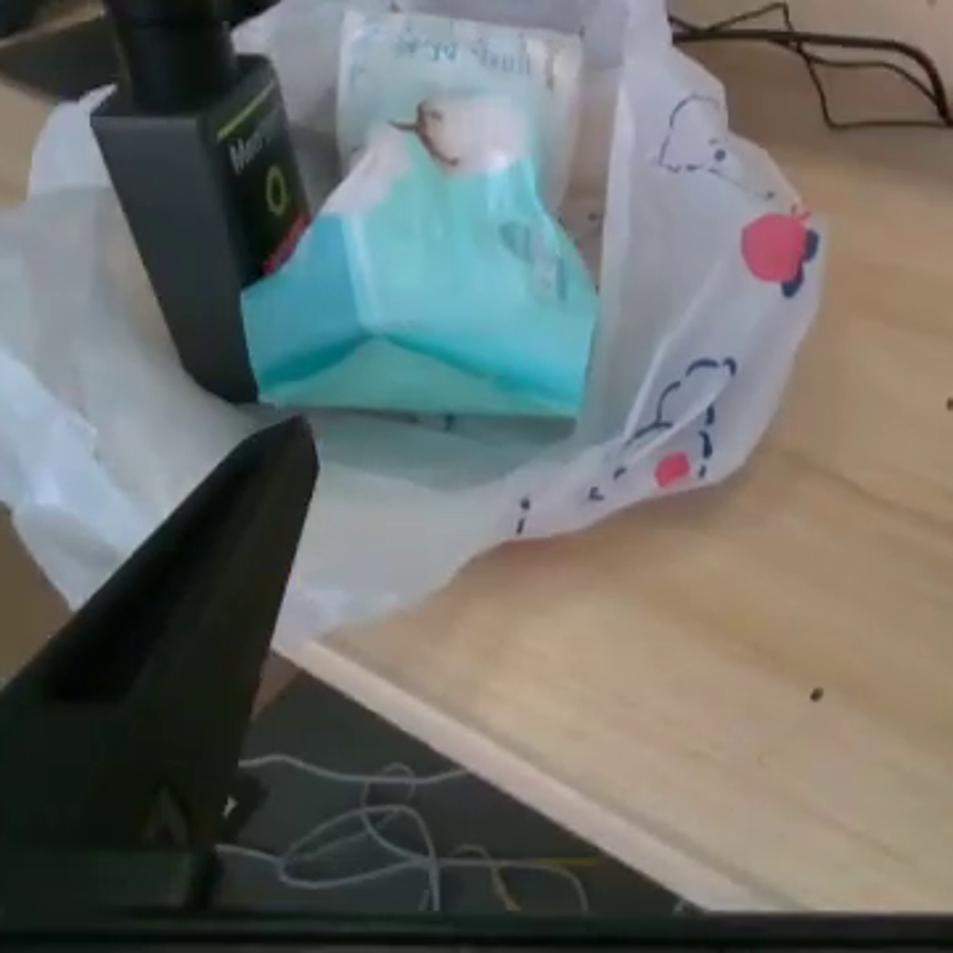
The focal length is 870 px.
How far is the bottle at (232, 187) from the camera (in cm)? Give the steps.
Actual span ≈ 5.1 cm
Edge pixels: (125, 215), (295, 172)
Span in pixels = sqrt((295 - 125)^2 + (215 - 172)^2) = 175 px
Distance = focal length * actual span / span in pixels = 870 * 5.1 / 175 = 25.4 cm
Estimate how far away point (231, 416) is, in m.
0.276
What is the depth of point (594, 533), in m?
0.248
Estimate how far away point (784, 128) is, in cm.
44.6
